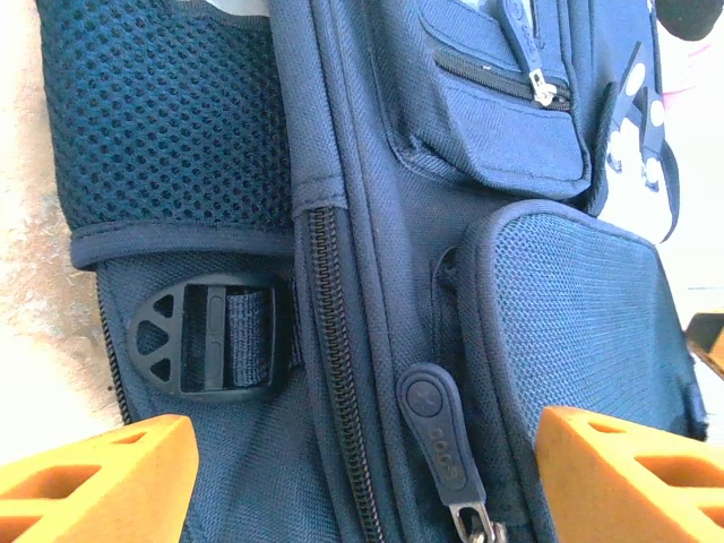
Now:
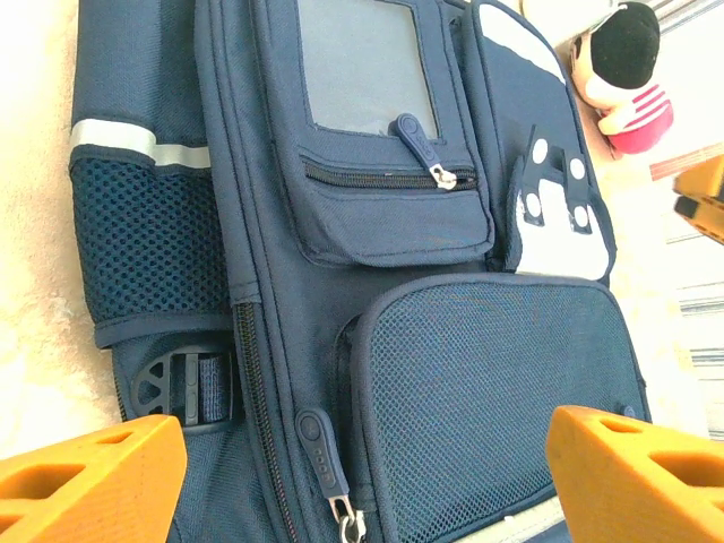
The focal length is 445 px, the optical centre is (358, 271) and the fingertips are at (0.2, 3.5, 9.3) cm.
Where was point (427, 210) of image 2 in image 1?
[526, 125]
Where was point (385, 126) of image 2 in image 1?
[484, 2]
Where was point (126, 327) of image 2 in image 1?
[118, 238]
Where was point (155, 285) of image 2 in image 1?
[165, 179]
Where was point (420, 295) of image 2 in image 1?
[533, 220]
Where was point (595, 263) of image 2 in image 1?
[658, 225]
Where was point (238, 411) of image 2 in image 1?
[281, 372]
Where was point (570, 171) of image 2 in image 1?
[650, 115]
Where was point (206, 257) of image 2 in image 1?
[243, 146]
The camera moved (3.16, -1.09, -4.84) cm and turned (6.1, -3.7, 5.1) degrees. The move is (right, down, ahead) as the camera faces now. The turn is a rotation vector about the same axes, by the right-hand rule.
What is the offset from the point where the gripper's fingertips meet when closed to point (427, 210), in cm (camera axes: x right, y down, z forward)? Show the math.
Same point in image 1: (526, 125)
Lens distortion: small
With the camera's turn undone = (526, 125) rotated by (-6.1, 3.7, -5.1) degrees = (542, 157)
Disparity in x = 542 - 427 = 115 px
Pixels from centre = 542 - 358 = 184 px
Depth = (focal length · move right - pixels from centre · move ahead) / disparity = (445 · 3.16 - 184 · (-4.84)) / 115 = (1406.2 - (-890.56)) / 115 = 2296.76 / 115 = 20.0 cm
Right of the camera = (x - centre x) · depth / focal length = (427 - 358) · 20.0 / 445 = 3.1 cm
Down from the camera = (y - centre y) · depth / focal length = (210 - 271) · 20.0 / 445 = -2.7 cm
Offset = (right, down, depth) - fingertips = (3.1, -2.7, 20.0) - (0.2, 3.5, 9.3) = (2.9, -6.2, 10.7) cm
Is that point where the fingertips would close? no
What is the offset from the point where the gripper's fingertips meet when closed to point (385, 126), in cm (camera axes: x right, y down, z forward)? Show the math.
Same point in image 1: (484, 2)
Lens distortion: small
With the camera's turn undone = (484, 2) rotated by (-6.1, 3.7, -5.1) degrees = (486, 48)
Disparity in x = 486 - 385 = 101 px
Pixels from centre = 486 - 358 = 128 px
Depth = (focal length · move right - pixels from centre · move ahead) / disparity = (445 · 3.16 - 128 · (-4.84)) / 101 = (1406.2 - (-619.52)) / 101 = 2025.72 / 101 = 20.1 cm
Right of the camera = (x - centre x) · depth / focal length = (385 - 358) · 20.1 / 445 = 1.2 cm
Down from the camera = (y - centre y) · depth / focal length = (126 - 271) · 20.1 / 445 = -6.5 cm
Offset = (right, down, depth) - fingertips = (1.2, -6.5, 20.1) - (0.2, 3.5, 9.3) = (1.0, -10.0, 10.8) cm
Is that point where the fingertips would close? no
